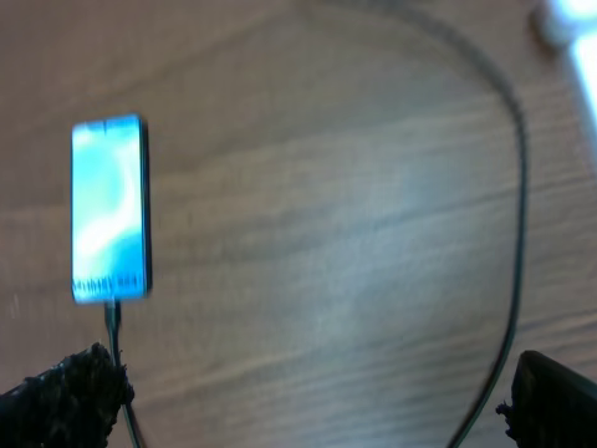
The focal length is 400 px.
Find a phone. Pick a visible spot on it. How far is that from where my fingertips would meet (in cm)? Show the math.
Where the fingertips would meet: pixel (318, 370), depth ≈ 9.5 cm
Phone: pixel (112, 269), depth ≈ 34.4 cm
Ahead = object depth - fingertip depth = 34.4 - 9.5 = 24.9 cm
Right of the fingertips ≈ -17.7 cm
Down from the fingertips ≈ 0.6 cm
Distance = sqrt(ahead^2 + right^2 + down^2) = sqrt(24.9^2 + (-17.7)^2 + 0.6^2) = 30.6 cm
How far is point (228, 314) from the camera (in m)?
0.33
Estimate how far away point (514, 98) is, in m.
0.30
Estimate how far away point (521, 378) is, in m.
0.09
